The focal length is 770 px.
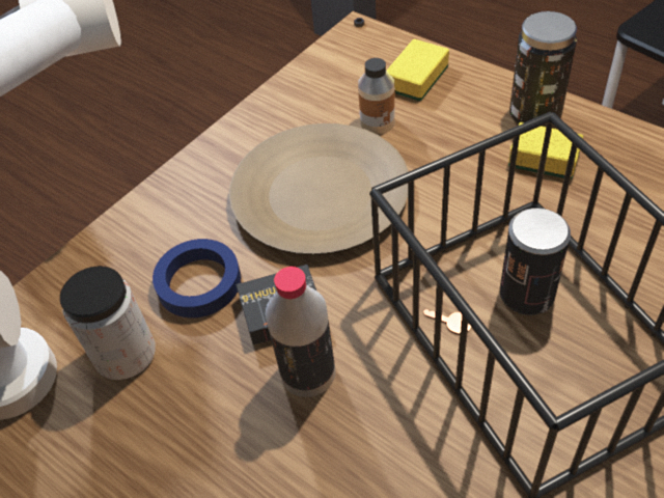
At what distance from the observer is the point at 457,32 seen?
2.73 meters

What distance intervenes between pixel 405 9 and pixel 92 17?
7.113ft

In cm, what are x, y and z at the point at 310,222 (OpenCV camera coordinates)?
(-2.8, -3.5, 102.3)

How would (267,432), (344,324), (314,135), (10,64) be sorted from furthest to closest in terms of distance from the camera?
(314,135)
(344,324)
(267,432)
(10,64)

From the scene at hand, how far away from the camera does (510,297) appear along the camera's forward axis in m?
0.89

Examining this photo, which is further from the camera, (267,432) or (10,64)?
(267,432)

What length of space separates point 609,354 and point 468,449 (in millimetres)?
203

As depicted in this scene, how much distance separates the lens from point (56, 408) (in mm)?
876

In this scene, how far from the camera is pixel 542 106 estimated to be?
1.07 metres

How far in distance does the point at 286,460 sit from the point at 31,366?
314 mm

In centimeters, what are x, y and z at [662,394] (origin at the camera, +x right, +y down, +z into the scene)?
(31.6, 14.0, 73.3)

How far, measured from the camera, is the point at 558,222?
2.743 ft

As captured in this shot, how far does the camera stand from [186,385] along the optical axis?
88.2 cm

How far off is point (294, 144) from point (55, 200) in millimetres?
1459

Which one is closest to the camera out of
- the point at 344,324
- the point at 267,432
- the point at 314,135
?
the point at 267,432

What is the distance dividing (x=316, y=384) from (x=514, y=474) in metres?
0.23

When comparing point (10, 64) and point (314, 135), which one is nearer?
point (10, 64)

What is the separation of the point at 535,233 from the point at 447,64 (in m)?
0.47

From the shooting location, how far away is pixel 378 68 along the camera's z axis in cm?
105.7

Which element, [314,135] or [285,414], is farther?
[314,135]

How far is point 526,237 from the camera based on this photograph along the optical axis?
2.711 feet

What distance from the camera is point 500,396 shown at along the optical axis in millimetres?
842

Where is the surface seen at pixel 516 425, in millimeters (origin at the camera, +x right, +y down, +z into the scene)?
(175, 168, 728)
